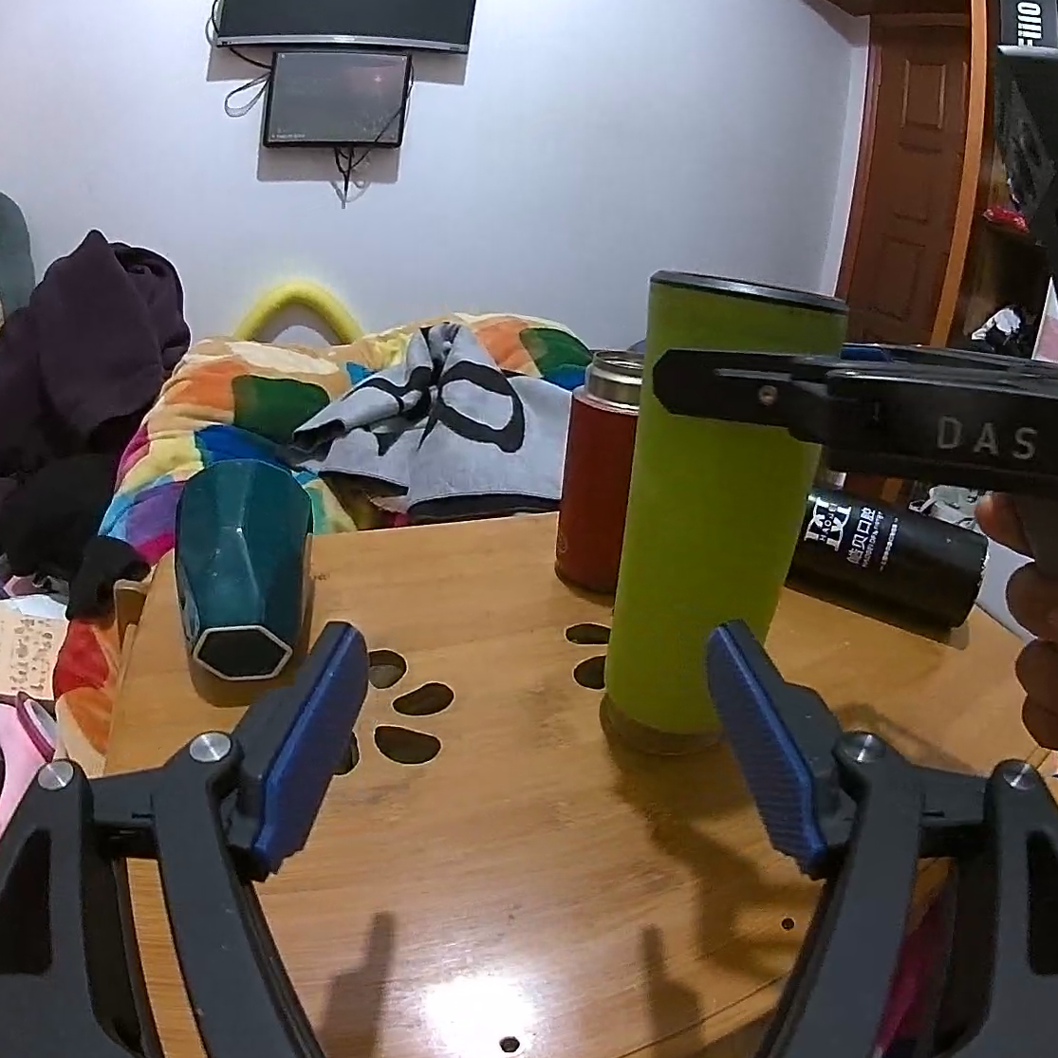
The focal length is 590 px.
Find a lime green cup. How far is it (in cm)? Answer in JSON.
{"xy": [715, 494], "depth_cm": 17.0}
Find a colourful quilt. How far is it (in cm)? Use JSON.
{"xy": [235, 399], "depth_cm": 72.0}
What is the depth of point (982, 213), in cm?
112.1
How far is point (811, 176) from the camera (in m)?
2.09
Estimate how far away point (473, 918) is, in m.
0.15
